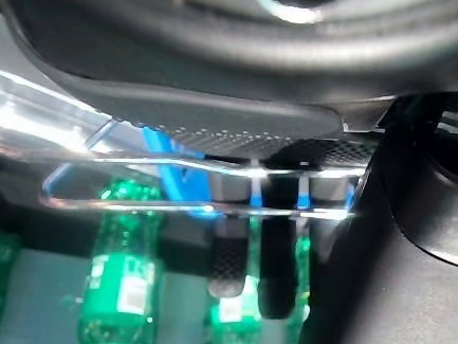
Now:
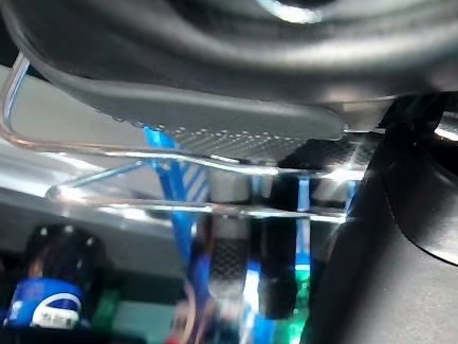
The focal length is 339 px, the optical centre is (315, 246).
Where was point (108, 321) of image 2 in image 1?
[8, 269]
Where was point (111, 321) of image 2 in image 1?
[13, 270]
